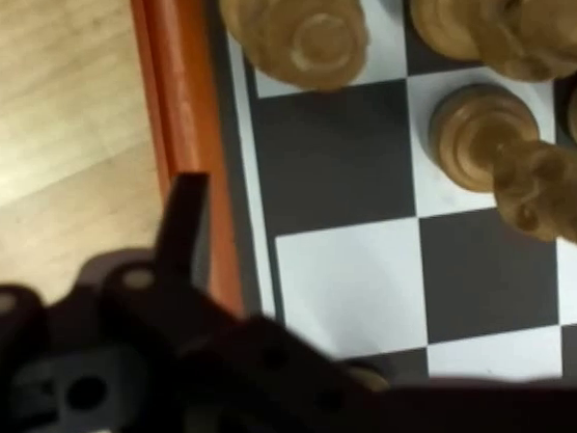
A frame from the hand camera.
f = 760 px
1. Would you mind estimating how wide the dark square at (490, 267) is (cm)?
3.9 centimeters
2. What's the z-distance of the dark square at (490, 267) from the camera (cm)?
22.0 centimeters
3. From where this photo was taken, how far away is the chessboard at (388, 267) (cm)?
21.8 centimeters
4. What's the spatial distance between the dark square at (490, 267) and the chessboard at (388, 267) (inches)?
1.2 inches
